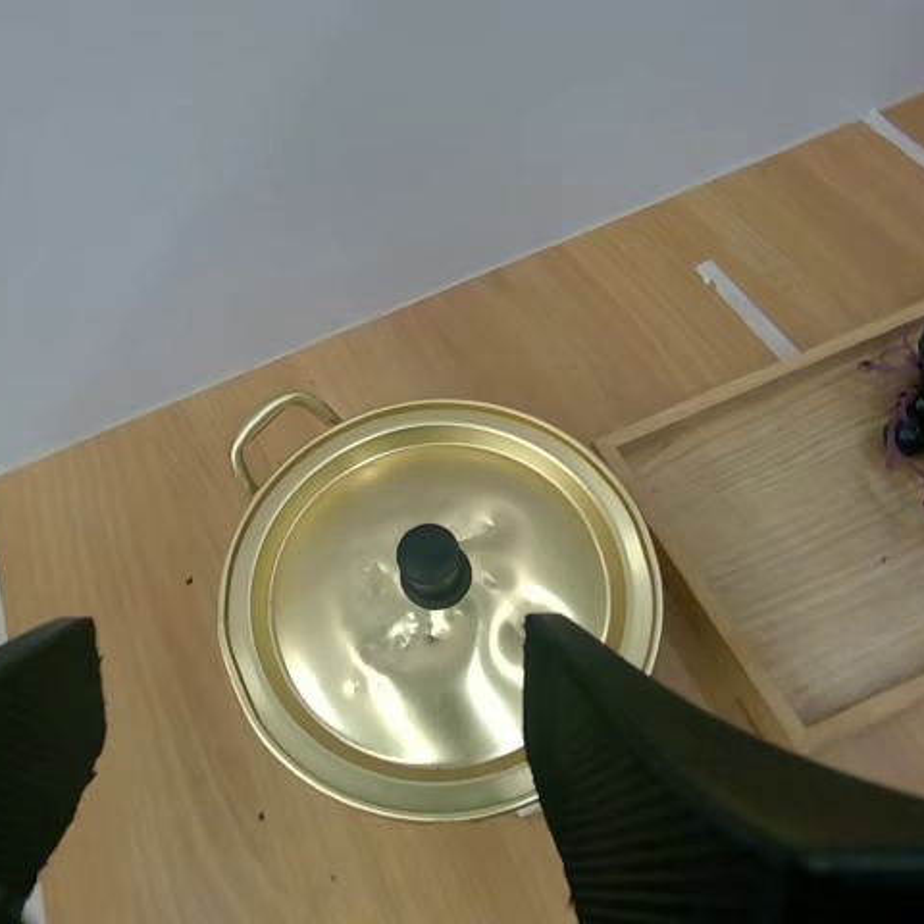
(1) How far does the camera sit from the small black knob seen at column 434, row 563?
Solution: About 264 mm.
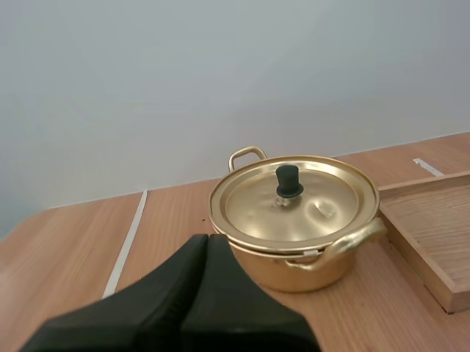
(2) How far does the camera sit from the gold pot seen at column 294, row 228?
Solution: About 250 mm.
